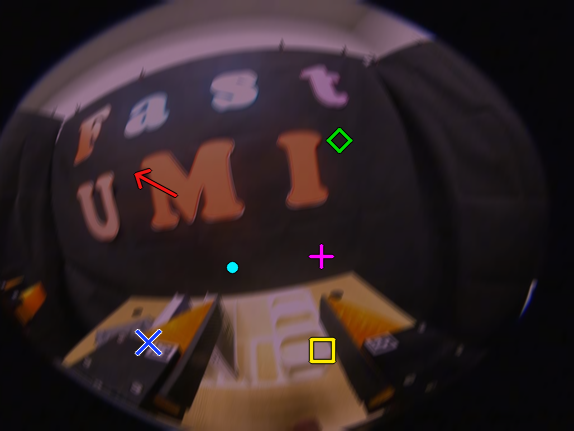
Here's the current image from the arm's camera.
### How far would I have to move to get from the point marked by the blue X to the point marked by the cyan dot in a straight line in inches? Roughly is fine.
27

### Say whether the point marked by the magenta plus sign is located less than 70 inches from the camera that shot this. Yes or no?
Yes.

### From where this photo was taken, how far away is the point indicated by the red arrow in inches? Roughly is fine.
21

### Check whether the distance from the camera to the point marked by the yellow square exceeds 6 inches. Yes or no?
Yes.

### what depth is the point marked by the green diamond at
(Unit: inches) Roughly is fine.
26

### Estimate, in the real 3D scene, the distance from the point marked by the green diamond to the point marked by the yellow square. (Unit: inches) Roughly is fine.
29

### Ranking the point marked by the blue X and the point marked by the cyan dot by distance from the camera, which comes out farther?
point marked by the cyan dot

